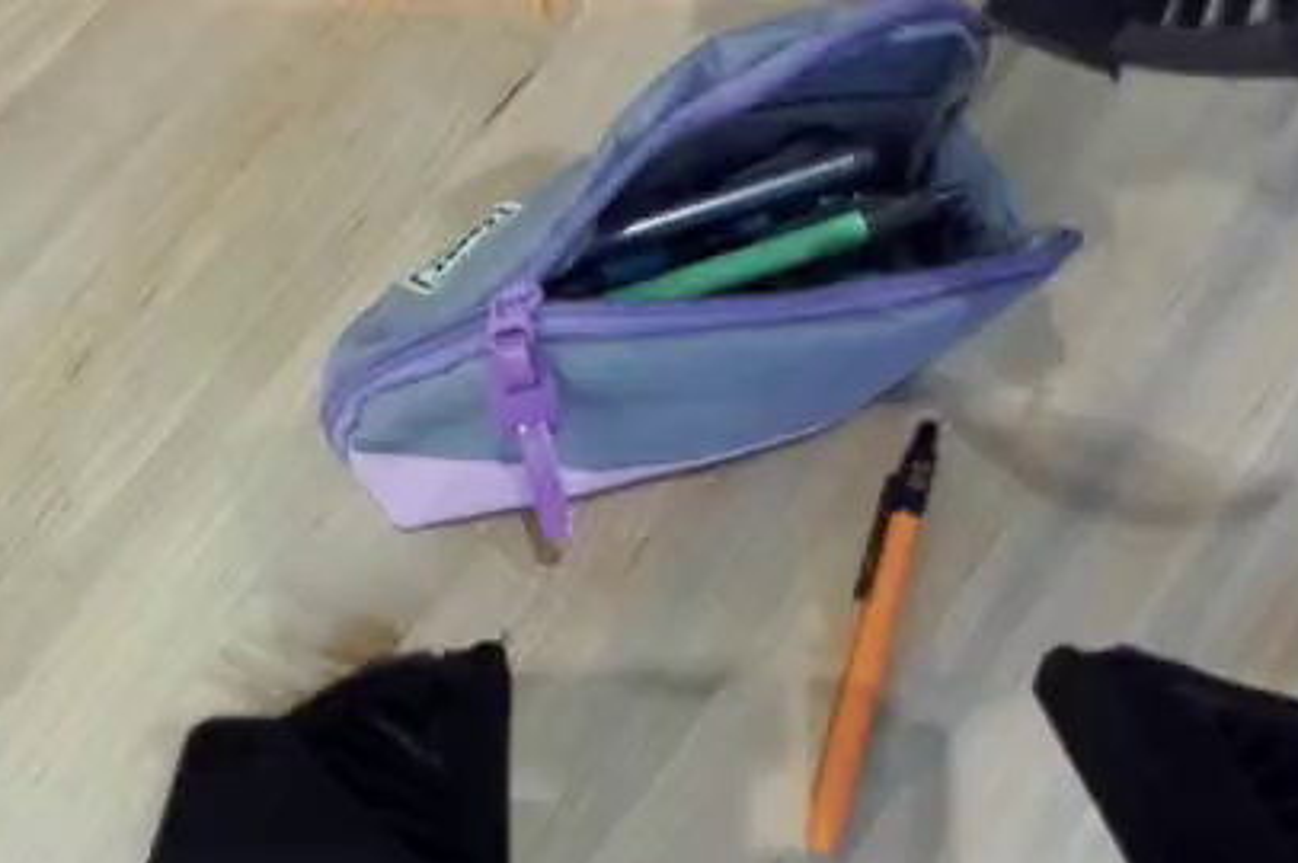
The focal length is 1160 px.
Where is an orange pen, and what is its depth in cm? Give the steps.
Position in the image: (874, 644)
Endpoints: (821, 855), (920, 422)
Span in the image = sqrt((920 - 821)**2 + (855 - 422)**2) = 444 px
Real span ~ 14.8 cm
Depth = focal length * real span / span in the image = 1160 * 14.8 / 444 = 38.7 cm
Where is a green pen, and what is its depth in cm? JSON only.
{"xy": [778, 250], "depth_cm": 35.5}
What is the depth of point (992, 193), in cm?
36.3
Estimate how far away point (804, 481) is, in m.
0.393
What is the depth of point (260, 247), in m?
0.405
